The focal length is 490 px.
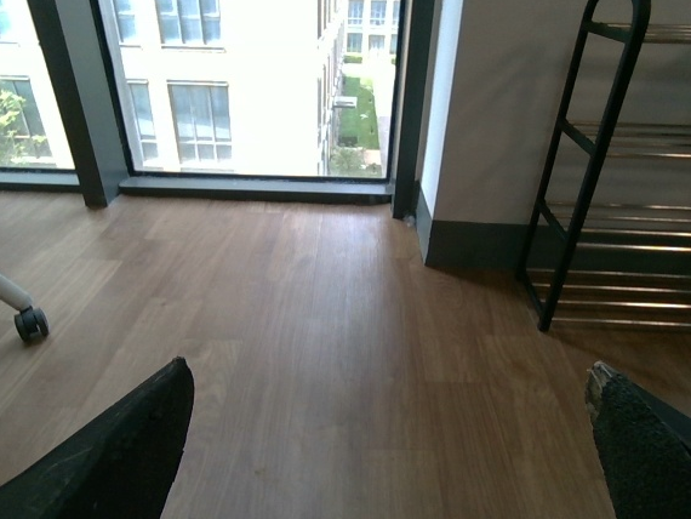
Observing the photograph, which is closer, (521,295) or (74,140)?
(521,295)

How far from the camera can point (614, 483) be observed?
0.088 meters

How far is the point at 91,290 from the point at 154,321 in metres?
0.200

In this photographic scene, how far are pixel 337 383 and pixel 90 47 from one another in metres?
1.183

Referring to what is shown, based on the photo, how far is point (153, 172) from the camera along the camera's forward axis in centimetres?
159.4

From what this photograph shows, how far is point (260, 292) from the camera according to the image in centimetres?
98.2

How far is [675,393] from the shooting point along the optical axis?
752 mm

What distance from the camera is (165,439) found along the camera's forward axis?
84 millimetres

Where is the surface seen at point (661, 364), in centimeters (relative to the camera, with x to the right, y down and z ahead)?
(53.4, 17.7, 81.0)

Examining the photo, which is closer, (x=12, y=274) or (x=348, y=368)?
(x=348, y=368)

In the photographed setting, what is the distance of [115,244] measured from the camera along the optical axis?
1.171 meters

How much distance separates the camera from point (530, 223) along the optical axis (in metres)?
1.029

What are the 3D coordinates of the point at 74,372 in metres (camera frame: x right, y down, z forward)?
(-0.441, 0.185, 0.773)

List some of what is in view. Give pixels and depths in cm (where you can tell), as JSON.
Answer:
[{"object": "caster", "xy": [30, 325], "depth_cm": 85.7}, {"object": "floor-to-ceiling window", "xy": [245, 73]}]

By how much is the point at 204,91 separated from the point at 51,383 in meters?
1.021

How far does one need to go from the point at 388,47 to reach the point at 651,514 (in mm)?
1447

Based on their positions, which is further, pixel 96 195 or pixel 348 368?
pixel 96 195

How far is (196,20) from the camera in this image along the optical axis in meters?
1.386
